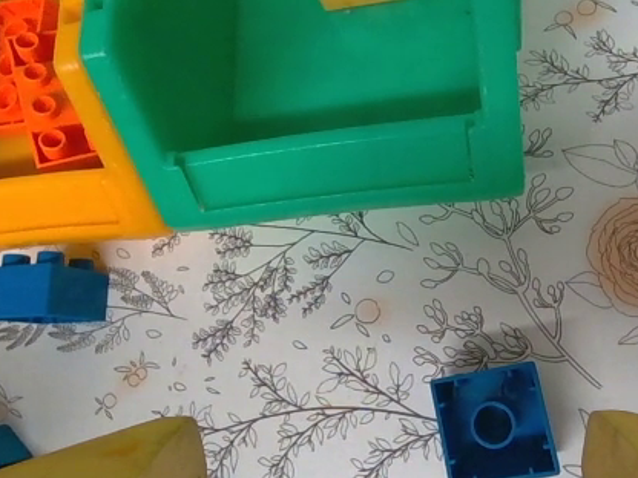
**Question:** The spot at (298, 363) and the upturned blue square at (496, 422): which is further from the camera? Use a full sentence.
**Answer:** Of the spot at (298, 363) and the upturned blue square at (496, 422), the one with the larger depth is the spot at (298, 363).

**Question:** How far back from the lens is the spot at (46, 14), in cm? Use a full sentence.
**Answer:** The estimated depth of the spot at (46, 14) from the camera is 27.6 cm.

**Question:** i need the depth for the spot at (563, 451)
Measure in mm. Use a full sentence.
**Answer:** Looking through the camera, the spot at (563, 451) is about 183 mm away.

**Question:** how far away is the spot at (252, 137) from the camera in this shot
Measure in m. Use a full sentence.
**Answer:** The camera sees the spot at (252, 137) at a depth of 0.239 m.

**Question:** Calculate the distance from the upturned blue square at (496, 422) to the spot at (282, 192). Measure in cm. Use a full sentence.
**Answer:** The real-world distance between the upturned blue square at (496, 422) and the spot at (282, 192) is approximately 9.6 cm.

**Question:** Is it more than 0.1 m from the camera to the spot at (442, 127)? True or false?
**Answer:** True.

